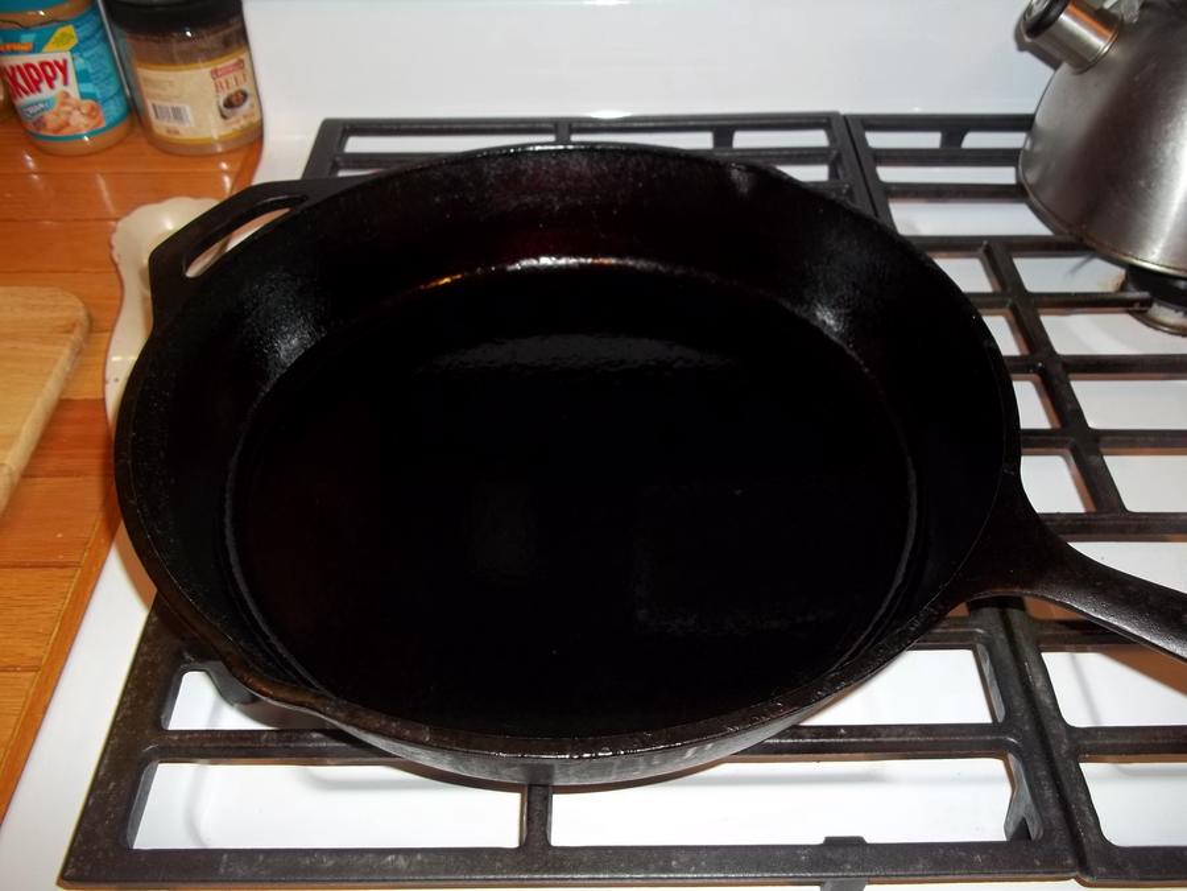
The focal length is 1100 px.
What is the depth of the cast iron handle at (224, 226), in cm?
56.5
